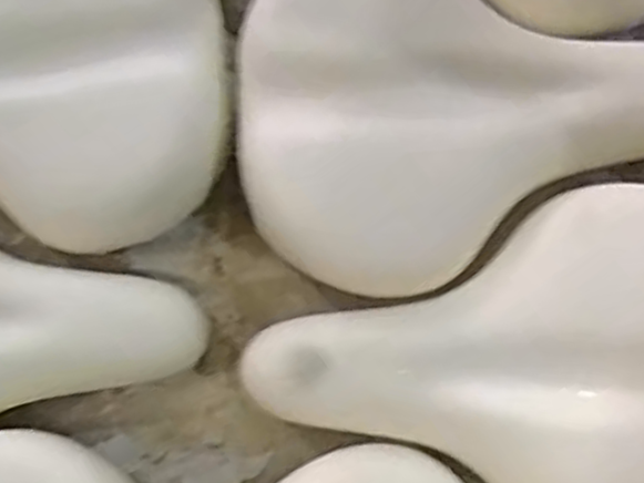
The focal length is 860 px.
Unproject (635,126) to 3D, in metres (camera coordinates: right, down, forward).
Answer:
(0.159, -0.058, 0.440)

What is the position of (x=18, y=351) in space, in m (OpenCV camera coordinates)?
(-0.150, 0.054, 0.422)

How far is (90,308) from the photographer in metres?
0.431

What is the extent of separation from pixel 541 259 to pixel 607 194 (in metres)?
0.048

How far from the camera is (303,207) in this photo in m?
0.427

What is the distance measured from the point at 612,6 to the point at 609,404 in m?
0.205

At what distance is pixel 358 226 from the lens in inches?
17.06

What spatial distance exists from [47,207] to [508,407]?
0.250 metres

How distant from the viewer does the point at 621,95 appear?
1.427ft

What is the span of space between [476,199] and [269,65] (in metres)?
0.125

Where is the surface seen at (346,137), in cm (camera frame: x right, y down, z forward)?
(1.2, -5.1, 42.5)

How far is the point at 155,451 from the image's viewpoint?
1.517 feet

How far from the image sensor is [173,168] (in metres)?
0.443

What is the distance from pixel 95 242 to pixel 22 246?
63 millimetres

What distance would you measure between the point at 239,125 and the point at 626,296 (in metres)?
0.206

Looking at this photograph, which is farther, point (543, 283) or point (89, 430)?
point (89, 430)

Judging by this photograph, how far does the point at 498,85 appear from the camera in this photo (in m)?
0.436

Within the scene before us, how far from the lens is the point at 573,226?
428 mm

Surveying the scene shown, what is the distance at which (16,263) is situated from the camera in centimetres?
43.9
